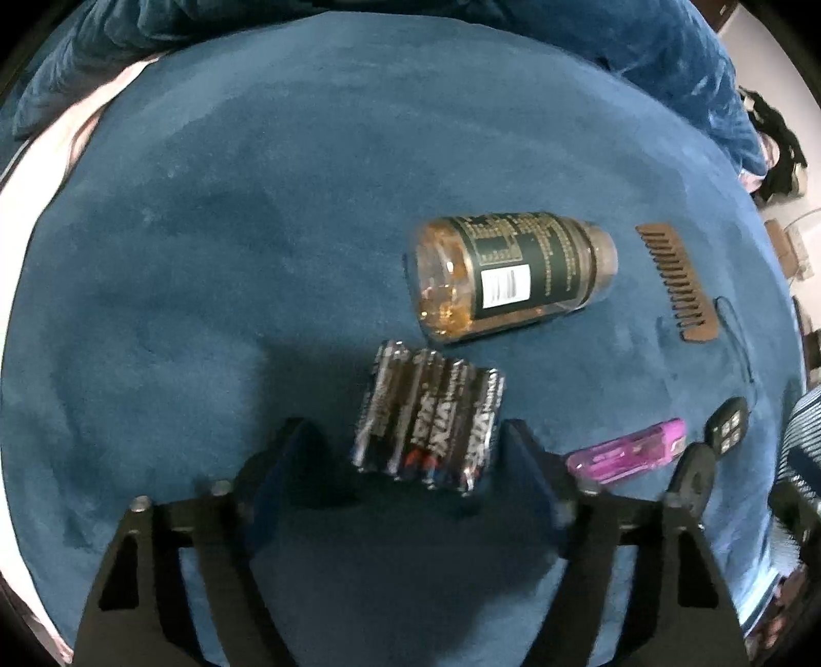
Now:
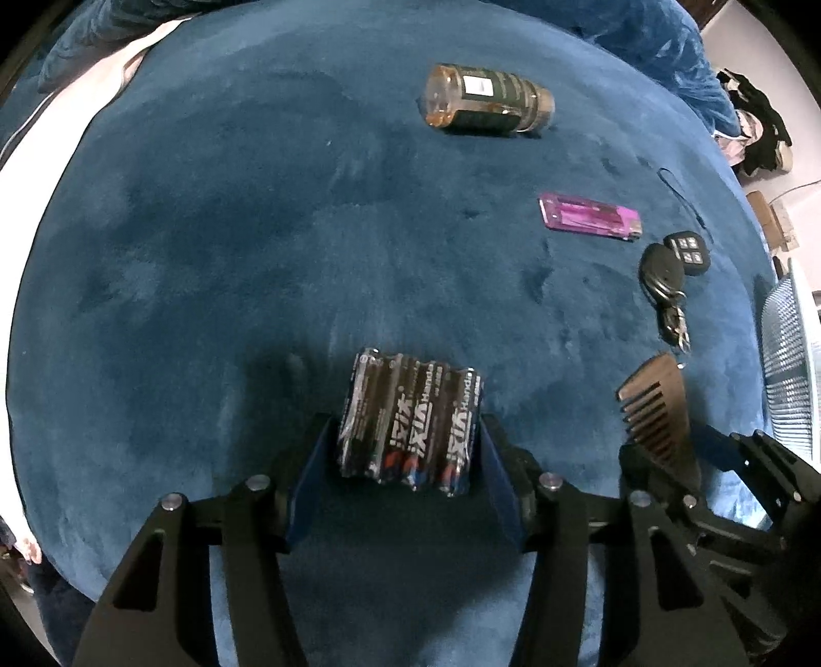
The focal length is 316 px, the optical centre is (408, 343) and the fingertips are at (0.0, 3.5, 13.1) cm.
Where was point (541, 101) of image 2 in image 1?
[600, 259]
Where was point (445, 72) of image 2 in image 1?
[442, 248]
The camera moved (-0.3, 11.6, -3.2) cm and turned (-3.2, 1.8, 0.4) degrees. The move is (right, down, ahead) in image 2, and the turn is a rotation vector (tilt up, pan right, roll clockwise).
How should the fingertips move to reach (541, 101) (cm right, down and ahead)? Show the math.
Same point in image 1: (600, 259)
Lens distortion: too large to triangulate
Depth by eye ≈ 14.9 cm
Right of the camera ≈ 8.7 cm
Down from the camera ≈ -15.9 cm
Offset = (right, down, depth) - fingertips = (8.7, -15.9, 14.9) - (0.0, 3.5, 13.1) = (8.7, -19.4, 1.8) cm
Is that point where the fingertips would close? no
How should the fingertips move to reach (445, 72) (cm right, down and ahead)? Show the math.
Same point in image 1: (442, 248)
Lens distortion: too large to triangulate
Depth by eye ≈ 13.1 cm
Right of the camera ≈ 2.1 cm
Down from the camera ≈ -15.5 cm
Offset = (right, down, depth) - fingertips = (2.1, -15.5, 13.1) - (0.0, 3.5, 13.1) = (2.1, -19.0, 0.0) cm
Is that point where the fingertips would close? no
